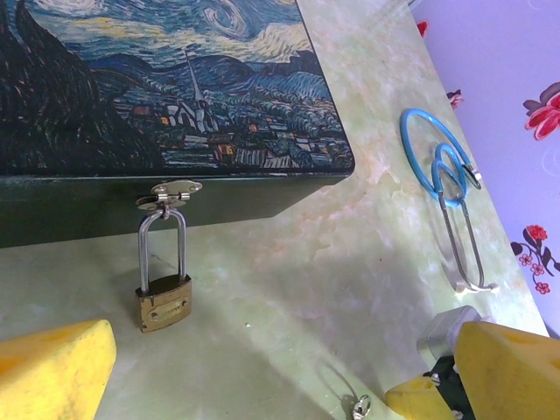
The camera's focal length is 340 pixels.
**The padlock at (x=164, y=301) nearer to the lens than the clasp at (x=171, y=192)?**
No

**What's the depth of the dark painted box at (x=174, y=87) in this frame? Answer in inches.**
6.3 inches

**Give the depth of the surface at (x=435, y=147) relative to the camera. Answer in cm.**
51.2 centimetres

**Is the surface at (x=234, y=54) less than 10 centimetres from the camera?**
No

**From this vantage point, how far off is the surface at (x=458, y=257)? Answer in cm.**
41.1 centimetres

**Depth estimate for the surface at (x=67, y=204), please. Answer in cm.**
13.9 centimetres

